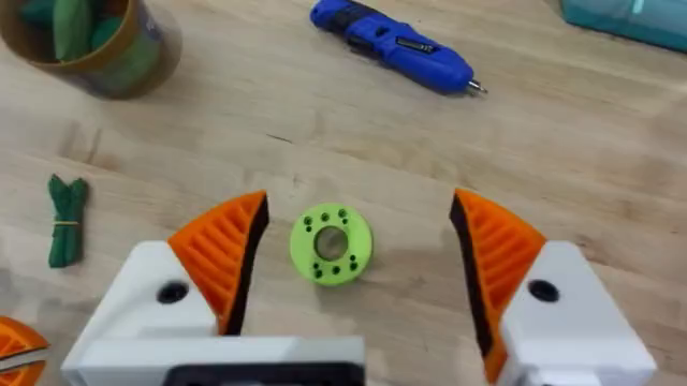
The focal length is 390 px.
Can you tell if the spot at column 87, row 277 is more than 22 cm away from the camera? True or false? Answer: True
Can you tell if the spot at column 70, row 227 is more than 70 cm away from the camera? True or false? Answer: False
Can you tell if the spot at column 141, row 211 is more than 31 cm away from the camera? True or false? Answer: True
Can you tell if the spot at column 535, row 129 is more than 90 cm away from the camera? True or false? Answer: False
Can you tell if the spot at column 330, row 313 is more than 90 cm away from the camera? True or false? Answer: False
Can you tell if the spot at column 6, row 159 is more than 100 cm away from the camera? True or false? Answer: False
